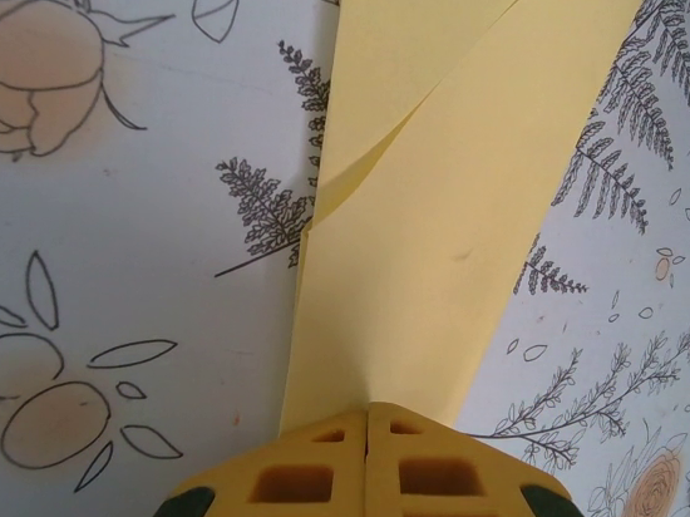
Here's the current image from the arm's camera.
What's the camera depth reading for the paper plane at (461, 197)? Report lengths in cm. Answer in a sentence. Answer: The camera is 9.2 cm from the paper plane at (461, 197).
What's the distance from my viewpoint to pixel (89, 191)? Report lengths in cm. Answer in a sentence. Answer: It's 6.2 cm away.
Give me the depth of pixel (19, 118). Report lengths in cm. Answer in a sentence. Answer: I'd estimate 5.7 cm.
